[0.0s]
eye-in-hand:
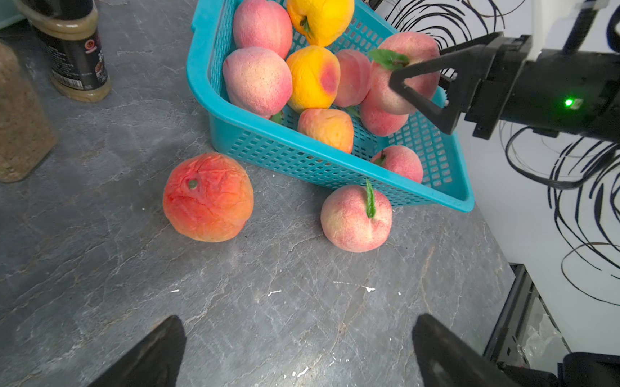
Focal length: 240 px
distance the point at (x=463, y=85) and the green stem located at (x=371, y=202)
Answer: The segment joining the point at (x=463, y=85) and the green stem located at (x=371, y=202) has a length of 12.5 cm.
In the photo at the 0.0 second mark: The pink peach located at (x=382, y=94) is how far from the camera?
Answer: Looking through the camera, the pink peach located at (x=382, y=94) is about 27.2 cm away.
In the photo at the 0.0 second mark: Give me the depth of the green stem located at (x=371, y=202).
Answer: The distance from the camera to the green stem located at (x=371, y=202) is 26.3 cm.
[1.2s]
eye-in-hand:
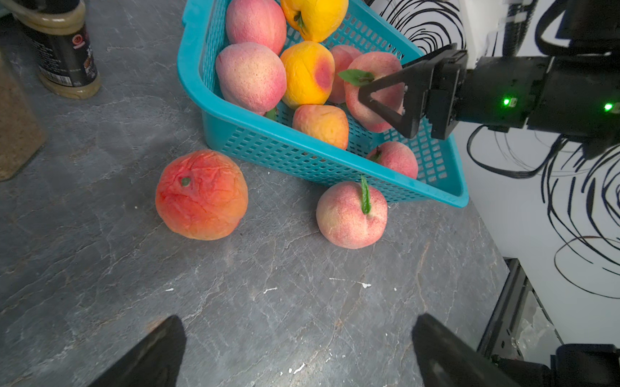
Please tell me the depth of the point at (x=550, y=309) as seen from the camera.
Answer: The z-distance from the camera to the point at (x=550, y=309) is 58.4 cm.
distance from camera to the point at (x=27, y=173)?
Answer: The distance from the camera to the point at (x=27, y=173) is 16.8 cm.
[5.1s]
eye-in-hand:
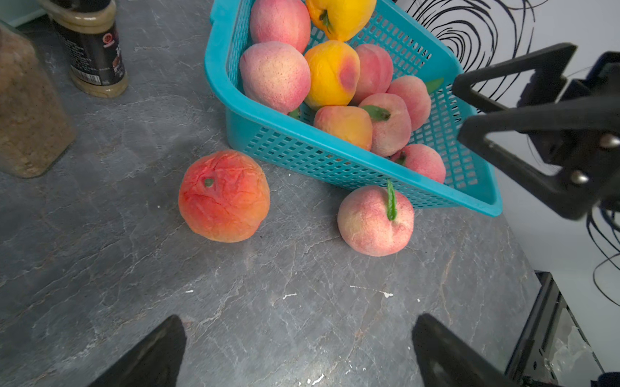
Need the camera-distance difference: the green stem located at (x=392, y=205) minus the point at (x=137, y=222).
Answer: The green stem located at (x=392, y=205) sits deeper in the scene than the point at (x=137, y=222), by 6.3 cm.
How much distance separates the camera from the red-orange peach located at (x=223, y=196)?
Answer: From where the picture was taken, the red-orange peach located at (x=223, y=196) is about 16.9 cm away.
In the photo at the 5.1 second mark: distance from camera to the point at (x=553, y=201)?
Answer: The distance between the lens and the point at (x=553, y=201) is 15.3 cm.
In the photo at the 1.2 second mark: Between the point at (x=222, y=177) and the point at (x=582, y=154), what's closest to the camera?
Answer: Checking the point at (x=222, y=177) against the point at (x=582, y=154), the one with less depth is the point at (x=222, y=177).
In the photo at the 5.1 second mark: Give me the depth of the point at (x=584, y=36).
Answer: In camera coordinates, the point at (x=584, y=36) has a depth of 44.7 cm.
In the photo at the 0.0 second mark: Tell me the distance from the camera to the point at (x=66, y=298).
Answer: The distance between the lens and the point at (x=66, y=298) is 16.1 cm.
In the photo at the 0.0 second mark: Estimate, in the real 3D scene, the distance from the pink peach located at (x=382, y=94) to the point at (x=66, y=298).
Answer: Straight-line distance, the pink peach located at (x=382, y=94) to the point at (x=66, y=298): 32.5 cm.
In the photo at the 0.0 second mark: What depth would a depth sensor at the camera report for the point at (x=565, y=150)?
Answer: Measured from the camera, the point at (x=565, y=150) is 49.8 cm away.
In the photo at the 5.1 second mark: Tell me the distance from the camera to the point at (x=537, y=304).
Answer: Along the camera's viewing axis, the point at (x=537, y=304) is 49.3 cm out.
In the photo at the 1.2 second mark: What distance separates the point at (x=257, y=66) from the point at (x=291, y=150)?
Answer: The point at (x=257, y=66) and the point at (x=291, y=150) sit about 8.5 cm from each other.
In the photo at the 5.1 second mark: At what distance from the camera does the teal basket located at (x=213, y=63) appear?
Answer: Looking through the camera, the teal basket located at (x=213, y=63) is about 15.0 cm away.
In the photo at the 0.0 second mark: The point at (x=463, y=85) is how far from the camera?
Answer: The depth of the point at (x=463, y=85) is 20.3 cm.
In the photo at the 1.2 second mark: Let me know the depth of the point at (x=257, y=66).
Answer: The camera is separated from the point at (x=257, y=66) by 23.2 cm.
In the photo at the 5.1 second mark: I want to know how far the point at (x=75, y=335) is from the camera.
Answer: Seen from the camera, the point at (x=75, y=335) lies at a depth of 15.3 cm.
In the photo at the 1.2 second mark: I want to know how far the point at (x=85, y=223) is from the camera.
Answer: The photo places the point at (x=85, y=223) at a depth of 17.9 cm.
